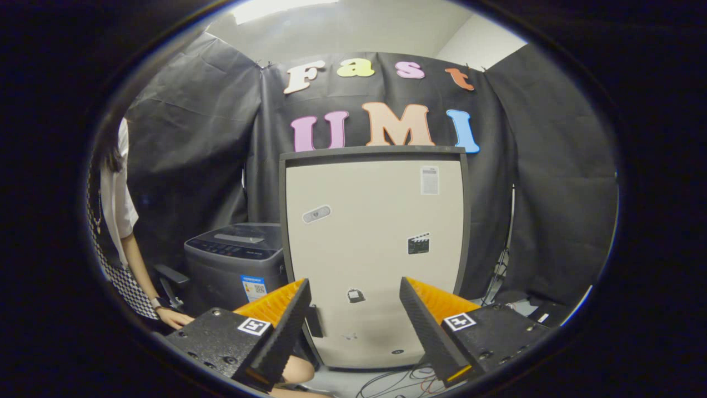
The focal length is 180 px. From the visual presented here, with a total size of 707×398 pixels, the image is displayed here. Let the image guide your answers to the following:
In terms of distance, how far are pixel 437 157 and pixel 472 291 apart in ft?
3.504

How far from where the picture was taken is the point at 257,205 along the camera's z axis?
809 millimetres

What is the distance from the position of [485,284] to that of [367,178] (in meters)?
1.167

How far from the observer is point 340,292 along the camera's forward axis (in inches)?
11.84

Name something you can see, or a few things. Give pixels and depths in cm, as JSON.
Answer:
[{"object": "dark grey top-loader", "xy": [233, 266], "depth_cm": 33.4}, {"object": "white label", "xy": [429, 180], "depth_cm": 30.3}]

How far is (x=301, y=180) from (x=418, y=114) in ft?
2.454

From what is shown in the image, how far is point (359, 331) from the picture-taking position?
0.965 ft

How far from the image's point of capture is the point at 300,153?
1.000 ft

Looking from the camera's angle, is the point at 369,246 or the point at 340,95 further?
the point at 340,95

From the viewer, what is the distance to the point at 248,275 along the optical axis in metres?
0.332

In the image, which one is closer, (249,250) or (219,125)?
(249,250)

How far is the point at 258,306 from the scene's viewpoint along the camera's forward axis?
0.287ft

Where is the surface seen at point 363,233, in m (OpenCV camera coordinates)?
(0.017, 0.068, 0.304)

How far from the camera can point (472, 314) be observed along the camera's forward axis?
0.205 feet

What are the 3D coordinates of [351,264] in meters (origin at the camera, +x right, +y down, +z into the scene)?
(-0.004, 0.133, 0.303)

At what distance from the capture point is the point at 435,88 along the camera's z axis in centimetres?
76.9

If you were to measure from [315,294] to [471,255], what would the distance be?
0.884 meters
